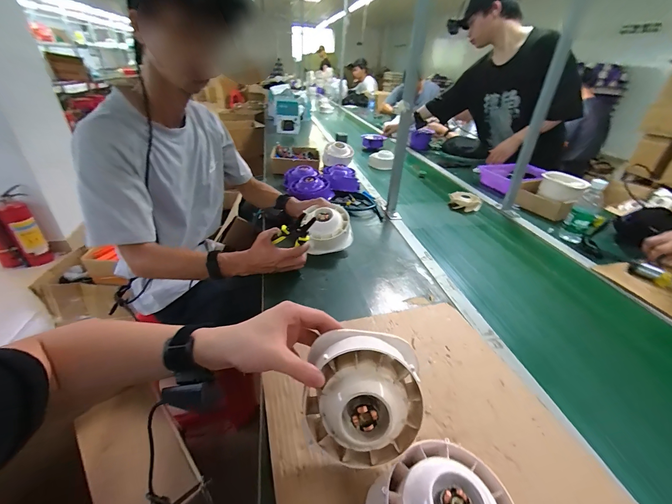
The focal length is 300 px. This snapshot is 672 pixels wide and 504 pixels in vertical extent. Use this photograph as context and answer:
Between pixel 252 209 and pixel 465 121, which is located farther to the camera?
pixel 465 121

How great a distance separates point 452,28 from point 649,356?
1569 mm

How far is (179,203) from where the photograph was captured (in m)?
0.739

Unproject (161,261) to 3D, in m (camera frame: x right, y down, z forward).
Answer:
(-0.369, 0.020, 0.625)

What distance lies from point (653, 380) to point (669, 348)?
78 mm

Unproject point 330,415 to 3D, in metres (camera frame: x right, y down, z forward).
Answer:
(-0.006, 0.174, 0.315)

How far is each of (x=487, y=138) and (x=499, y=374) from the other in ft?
4.936

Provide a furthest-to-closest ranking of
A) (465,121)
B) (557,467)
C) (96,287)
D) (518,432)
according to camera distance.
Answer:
(465,121) > (96,287) > (518,432) > (557,467)

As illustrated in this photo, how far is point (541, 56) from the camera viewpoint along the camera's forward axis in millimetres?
1222

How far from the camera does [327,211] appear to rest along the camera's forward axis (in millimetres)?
761

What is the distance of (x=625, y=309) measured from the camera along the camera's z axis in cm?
68.4

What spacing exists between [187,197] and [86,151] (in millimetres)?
236

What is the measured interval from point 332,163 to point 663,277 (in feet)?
3.535

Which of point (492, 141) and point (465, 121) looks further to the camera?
point (465, 121)

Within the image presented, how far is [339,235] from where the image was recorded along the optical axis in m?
0.754

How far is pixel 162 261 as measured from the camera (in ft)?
2.052

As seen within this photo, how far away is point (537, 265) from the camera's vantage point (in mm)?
845

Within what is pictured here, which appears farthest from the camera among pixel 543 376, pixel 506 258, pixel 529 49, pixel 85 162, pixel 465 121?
pixel 465 121

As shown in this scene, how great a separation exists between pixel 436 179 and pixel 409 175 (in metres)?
0.159

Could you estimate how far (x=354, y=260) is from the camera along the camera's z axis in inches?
29.45

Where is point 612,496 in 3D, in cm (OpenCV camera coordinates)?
(31.4, 27.7, 33.6)

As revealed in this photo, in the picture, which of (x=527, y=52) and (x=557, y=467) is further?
(x=527, y=52)

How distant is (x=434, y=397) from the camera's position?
443mm
